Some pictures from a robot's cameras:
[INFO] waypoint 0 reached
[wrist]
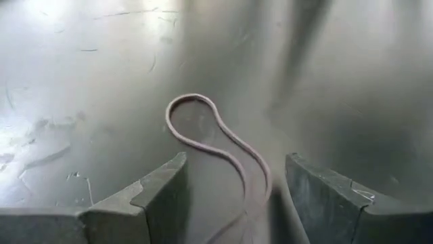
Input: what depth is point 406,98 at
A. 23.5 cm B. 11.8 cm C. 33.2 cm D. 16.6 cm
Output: D. 16.6 cm
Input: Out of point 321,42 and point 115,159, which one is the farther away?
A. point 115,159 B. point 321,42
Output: B. point 321,42
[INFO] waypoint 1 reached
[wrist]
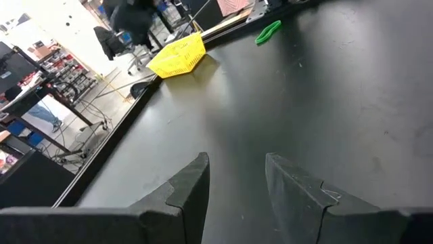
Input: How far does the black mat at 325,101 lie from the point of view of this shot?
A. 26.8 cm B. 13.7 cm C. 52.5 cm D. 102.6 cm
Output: A. 26.8 cm
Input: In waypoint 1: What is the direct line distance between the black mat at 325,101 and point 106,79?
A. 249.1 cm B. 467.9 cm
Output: B. 467.9 cm
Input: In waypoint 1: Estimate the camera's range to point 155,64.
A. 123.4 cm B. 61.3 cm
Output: B. 61.3 cm
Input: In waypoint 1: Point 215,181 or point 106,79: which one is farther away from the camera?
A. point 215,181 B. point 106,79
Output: B. point 106,79
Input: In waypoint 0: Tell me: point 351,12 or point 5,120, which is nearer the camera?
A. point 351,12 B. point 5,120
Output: B. point 5,120
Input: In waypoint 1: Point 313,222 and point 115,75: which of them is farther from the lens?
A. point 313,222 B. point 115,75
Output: B. point 115,75
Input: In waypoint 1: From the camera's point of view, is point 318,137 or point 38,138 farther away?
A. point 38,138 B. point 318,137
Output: A. point 38,138
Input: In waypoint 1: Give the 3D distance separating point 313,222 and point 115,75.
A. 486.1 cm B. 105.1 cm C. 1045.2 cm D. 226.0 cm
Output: A. 486.1 cm
